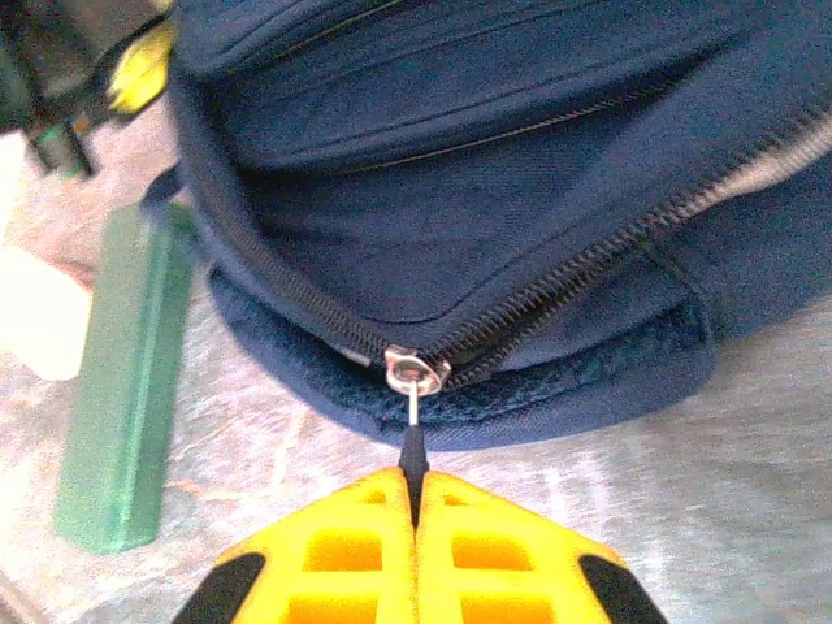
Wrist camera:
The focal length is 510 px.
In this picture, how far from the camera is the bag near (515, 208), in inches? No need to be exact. 7 inches
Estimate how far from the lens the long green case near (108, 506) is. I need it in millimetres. 267 millimetres
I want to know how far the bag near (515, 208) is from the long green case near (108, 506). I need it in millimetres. 259 millimetres
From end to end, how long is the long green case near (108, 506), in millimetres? 177 millimetres
